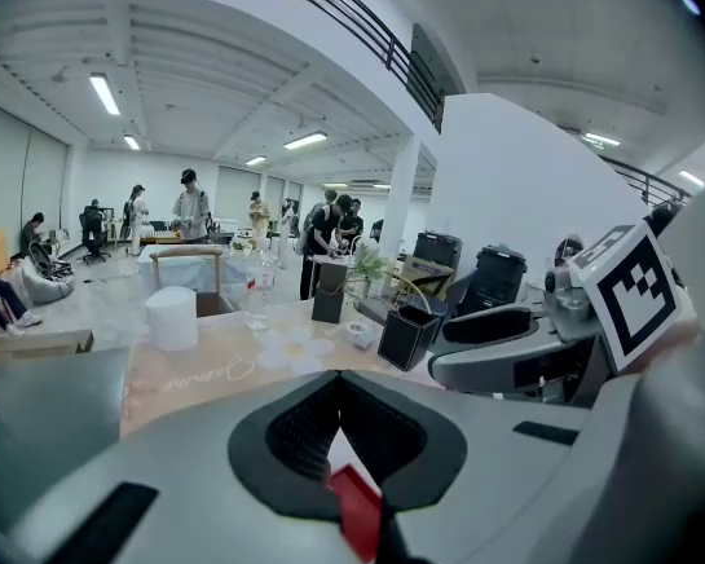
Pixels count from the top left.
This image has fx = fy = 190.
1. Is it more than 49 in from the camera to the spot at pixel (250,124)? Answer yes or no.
Yes.
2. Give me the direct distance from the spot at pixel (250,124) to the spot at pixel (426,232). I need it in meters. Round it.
Approximately 3.36 m.
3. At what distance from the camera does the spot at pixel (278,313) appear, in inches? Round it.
Approximately 21 in.
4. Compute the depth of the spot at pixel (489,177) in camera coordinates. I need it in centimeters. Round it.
Approximately 239 cm.
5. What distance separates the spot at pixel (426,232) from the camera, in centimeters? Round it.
Approximately 253 cm.
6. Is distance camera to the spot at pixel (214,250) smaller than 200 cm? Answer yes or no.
Yes.
